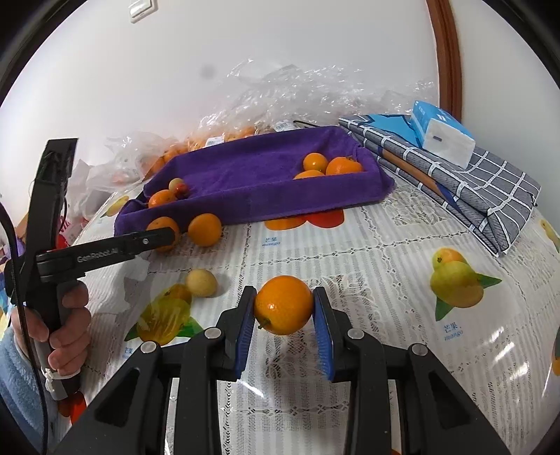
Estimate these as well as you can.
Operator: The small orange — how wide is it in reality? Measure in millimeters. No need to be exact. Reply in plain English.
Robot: From the image, the width of the small orange is estimated at 29 mm.
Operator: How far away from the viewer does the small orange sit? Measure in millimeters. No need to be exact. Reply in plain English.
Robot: From the viewpoint of this photo, the small orange is 100 mm away.
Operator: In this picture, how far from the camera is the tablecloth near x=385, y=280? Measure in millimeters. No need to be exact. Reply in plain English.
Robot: The estimated depth of the tablecloth from the camera is 150 mm.
